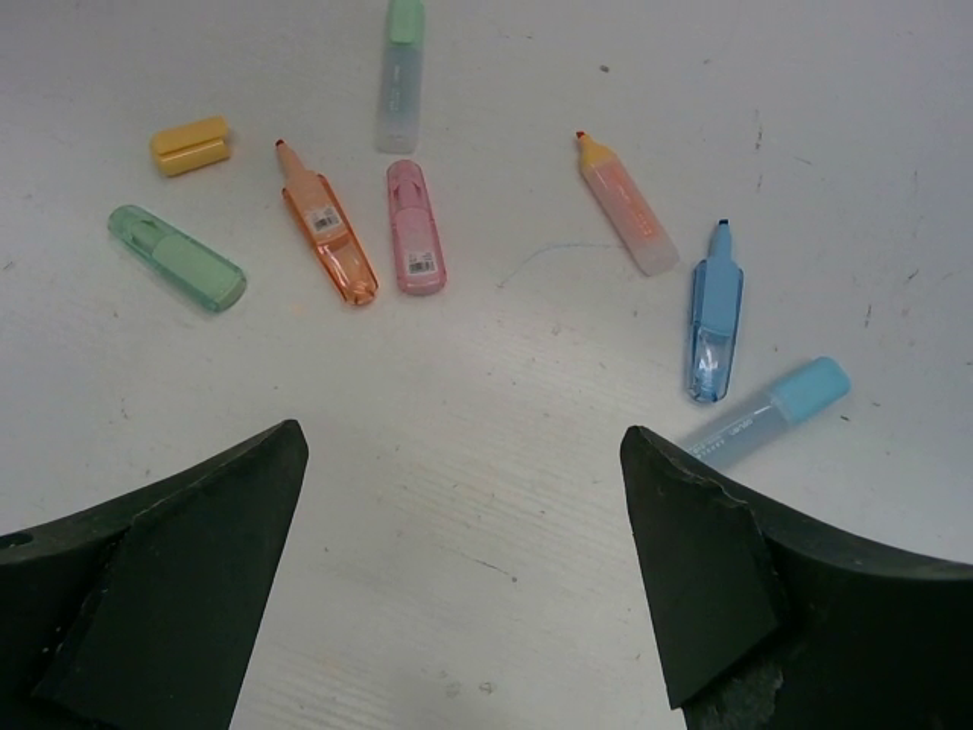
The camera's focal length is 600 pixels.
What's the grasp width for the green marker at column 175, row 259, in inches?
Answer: 1.0 inches.
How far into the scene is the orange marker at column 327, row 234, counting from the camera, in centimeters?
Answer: 32.3 centimeters.
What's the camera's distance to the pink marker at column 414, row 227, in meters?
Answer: 0.329 meters.
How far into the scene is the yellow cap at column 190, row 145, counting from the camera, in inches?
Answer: 13.1 inches.
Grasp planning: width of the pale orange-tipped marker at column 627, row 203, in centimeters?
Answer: 2.4 centimeters.
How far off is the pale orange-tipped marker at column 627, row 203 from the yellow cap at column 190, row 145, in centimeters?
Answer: 25.1 centimeters.
